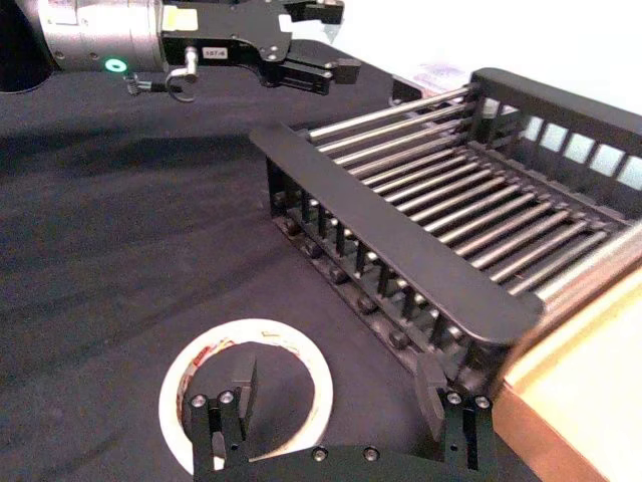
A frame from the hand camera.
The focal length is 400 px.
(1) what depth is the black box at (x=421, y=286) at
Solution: Approximately 167 mm
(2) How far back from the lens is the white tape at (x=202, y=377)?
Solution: Approximately 231 mm
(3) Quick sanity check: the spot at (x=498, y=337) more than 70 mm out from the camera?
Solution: Yes
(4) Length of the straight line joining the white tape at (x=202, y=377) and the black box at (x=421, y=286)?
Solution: Approximately 143 mm
